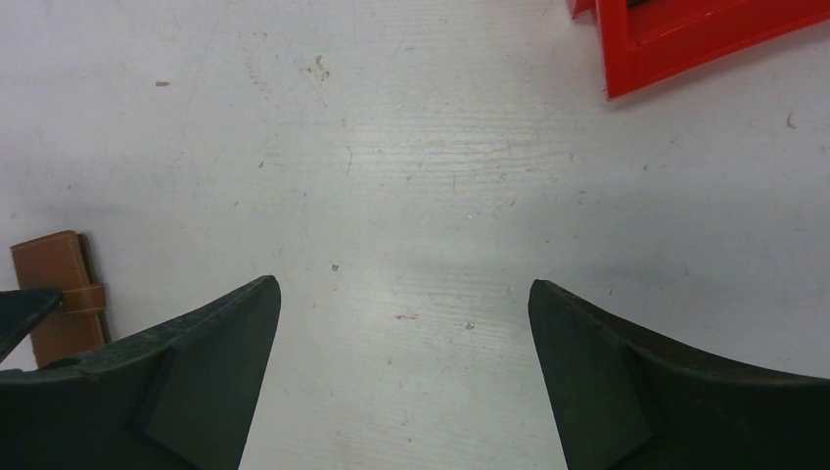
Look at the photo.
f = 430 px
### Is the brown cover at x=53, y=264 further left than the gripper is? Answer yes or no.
yes

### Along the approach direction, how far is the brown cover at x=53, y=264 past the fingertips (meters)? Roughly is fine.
about 0.12 meters

